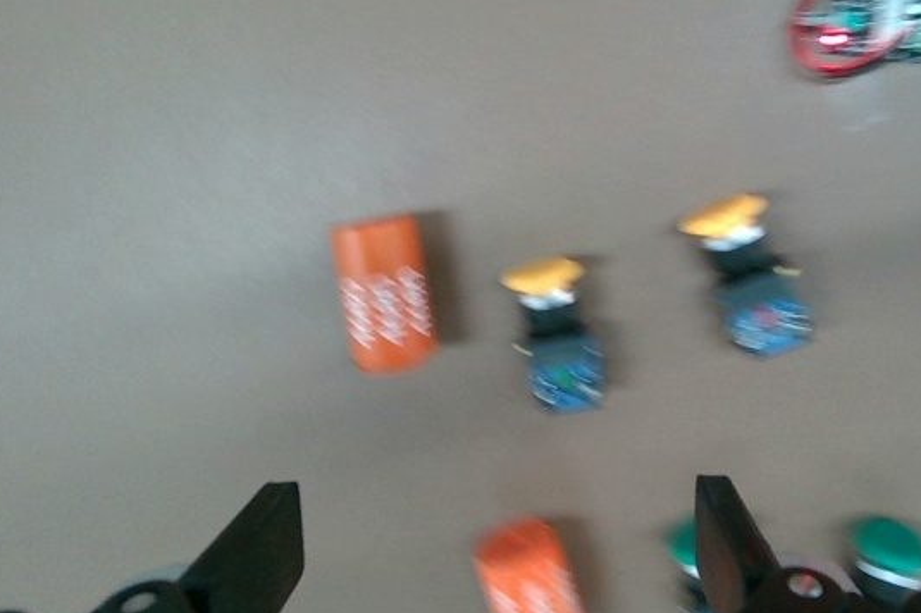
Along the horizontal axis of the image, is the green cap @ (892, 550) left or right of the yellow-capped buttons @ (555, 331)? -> right
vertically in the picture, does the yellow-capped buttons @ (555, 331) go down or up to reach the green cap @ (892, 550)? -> down
